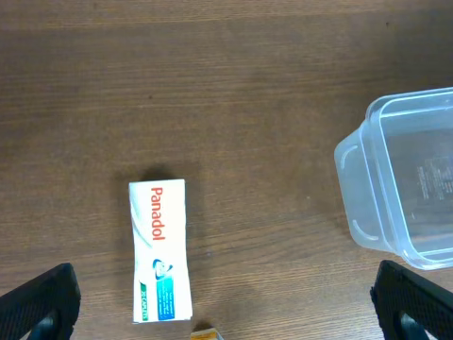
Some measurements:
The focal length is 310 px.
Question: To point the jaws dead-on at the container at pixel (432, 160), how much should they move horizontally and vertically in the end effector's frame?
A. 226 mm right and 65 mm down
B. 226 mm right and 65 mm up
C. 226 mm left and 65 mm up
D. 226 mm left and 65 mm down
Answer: A

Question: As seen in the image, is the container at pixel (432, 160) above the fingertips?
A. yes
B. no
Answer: A

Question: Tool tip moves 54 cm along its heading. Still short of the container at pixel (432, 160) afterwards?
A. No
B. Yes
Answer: A

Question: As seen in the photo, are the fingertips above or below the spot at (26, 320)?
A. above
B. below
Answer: A

